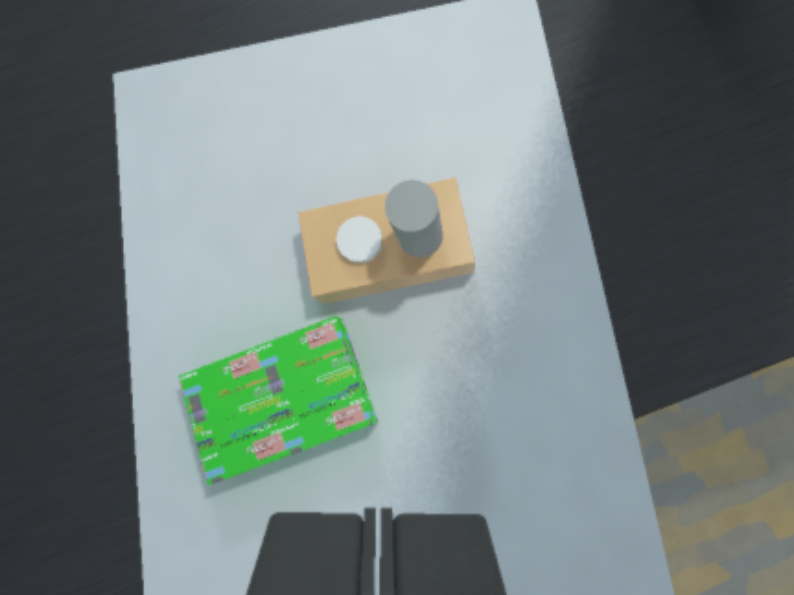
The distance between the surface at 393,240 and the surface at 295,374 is 11 cm.
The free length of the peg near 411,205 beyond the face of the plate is 7 cm.
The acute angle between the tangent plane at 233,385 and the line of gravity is 90°.
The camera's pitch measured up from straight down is 10°.
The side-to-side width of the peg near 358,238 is 3 cm.
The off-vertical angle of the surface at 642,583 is 90°.
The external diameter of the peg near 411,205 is 3 cm.
